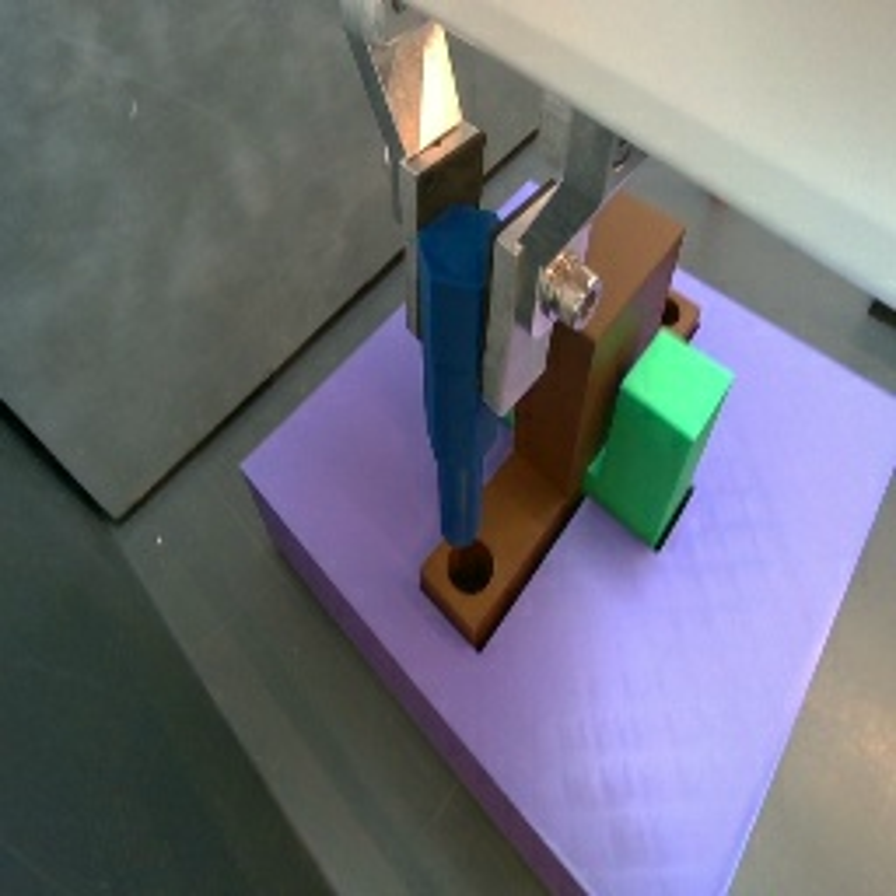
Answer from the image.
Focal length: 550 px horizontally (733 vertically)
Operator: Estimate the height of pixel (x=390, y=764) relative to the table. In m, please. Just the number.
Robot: 0.000
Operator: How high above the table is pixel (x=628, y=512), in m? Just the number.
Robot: 0.060
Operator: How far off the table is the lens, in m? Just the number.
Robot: 0.259
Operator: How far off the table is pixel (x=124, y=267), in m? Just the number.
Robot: 0.071
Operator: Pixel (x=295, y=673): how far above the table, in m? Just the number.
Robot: 0.000
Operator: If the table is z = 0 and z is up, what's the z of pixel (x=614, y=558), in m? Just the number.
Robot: 0.053
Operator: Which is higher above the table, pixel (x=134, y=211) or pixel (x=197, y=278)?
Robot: pixel (x=134, y=211)
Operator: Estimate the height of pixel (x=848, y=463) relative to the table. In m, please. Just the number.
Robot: 0.053
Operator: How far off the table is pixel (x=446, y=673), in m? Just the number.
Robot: 0.053
